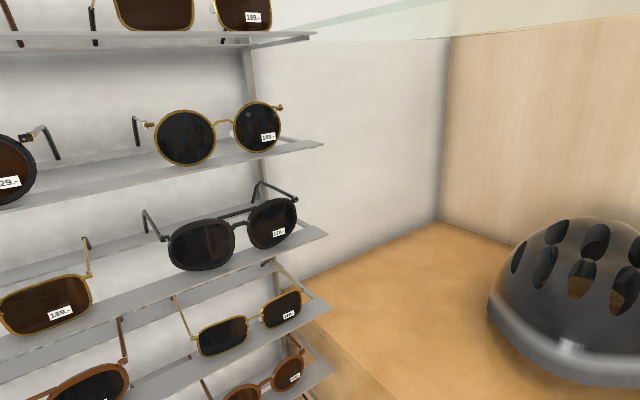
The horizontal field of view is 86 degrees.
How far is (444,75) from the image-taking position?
67.2 cm

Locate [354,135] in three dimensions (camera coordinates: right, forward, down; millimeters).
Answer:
(58, 579, -109)

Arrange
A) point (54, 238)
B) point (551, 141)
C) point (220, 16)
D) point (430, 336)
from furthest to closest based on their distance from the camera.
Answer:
1. point (551, 141)
2. point (430, 336)
3. point (54, 238)
4. point (220, 16)

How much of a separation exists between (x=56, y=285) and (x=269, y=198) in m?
0.293

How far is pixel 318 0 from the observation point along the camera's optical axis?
1.562 feet

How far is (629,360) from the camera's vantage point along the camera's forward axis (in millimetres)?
332

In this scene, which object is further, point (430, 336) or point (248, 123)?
point (430, 336)

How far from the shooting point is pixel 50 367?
40.2 centimetres

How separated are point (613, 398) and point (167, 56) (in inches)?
23.93

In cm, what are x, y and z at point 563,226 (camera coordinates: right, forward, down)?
(33.8, 47.5, 3.7)

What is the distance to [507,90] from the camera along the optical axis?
589 millimetres

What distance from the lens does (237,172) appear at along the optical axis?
474mm

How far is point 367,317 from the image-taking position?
496 mm

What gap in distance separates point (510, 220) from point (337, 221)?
0.329 m

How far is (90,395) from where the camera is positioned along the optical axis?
0.955 ft

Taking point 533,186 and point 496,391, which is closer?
point 496,391

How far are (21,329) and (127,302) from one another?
2.68 inches

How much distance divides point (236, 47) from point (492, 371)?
1.607ft

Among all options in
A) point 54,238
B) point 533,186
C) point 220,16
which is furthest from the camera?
point 533,186

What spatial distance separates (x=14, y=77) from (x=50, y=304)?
0.219m

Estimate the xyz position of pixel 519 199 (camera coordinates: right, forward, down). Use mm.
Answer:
(362, 620, -1)

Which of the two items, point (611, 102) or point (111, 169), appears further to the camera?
point (611, 102)

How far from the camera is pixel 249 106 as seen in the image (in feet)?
0.999
